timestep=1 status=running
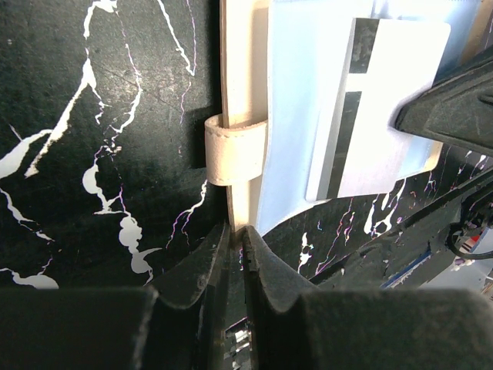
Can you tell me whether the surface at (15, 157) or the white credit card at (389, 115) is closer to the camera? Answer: The surface at (15, 157).
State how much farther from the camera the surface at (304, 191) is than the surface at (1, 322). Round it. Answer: About 13 cm.
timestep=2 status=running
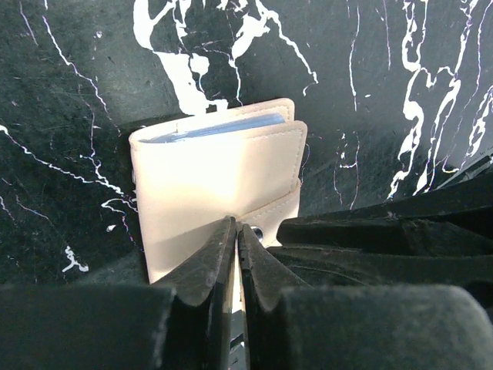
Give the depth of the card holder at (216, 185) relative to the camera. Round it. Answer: About 14 cm.
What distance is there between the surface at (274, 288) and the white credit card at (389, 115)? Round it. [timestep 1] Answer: About 13 cm.
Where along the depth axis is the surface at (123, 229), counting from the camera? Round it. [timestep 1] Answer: About 12 cm.
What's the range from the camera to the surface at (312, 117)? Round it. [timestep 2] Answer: About 17 cm.
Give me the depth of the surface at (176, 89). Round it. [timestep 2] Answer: About 12 cm.
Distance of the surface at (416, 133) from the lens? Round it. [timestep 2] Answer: About 24 cm.
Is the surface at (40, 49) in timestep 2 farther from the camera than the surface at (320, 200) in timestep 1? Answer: No.
